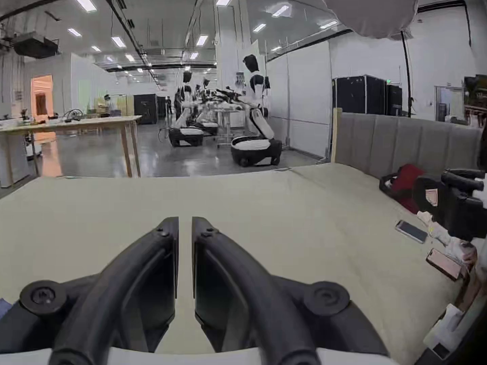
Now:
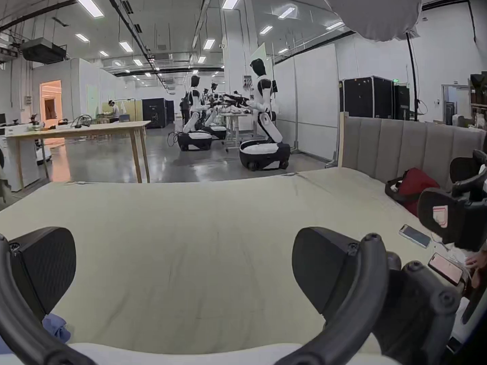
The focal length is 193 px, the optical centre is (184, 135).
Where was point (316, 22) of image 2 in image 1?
[310, 21]
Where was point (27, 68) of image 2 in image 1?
[18, 63]
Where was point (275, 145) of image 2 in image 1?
[267, 141]
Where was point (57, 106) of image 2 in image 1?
[48, 102]
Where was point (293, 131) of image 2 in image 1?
[285, 128]
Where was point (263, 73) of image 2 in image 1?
[255, 69]
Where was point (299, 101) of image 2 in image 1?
[291, 98]
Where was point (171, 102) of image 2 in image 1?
[163, 98]
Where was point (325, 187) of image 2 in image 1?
[318, 182]
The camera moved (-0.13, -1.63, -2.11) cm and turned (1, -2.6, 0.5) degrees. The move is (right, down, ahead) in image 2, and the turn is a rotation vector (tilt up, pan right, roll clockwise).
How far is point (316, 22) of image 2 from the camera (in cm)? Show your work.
In image 1: (310, 21)
Lens distortion: too large to triangulate
Depth ~ 631.5 cm
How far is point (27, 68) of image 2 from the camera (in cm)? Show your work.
In image 1: (18, 63)
Lens distortion: too large to triangulate
Depth ~ 582.5 cm
